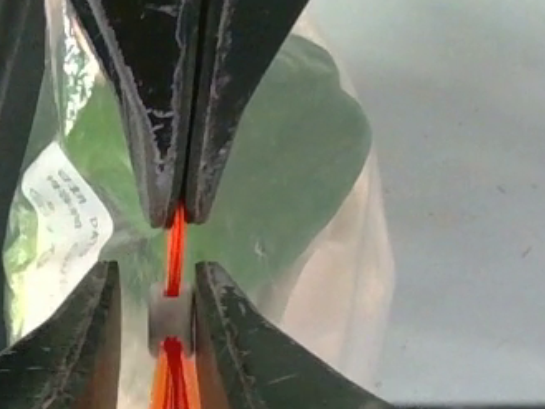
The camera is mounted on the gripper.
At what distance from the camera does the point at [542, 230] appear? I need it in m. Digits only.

0.42

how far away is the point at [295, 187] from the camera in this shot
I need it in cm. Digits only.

20

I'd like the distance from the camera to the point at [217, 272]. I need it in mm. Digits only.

134

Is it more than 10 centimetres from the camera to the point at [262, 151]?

yes

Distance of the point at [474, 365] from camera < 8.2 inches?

no

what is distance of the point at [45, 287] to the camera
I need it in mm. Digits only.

189

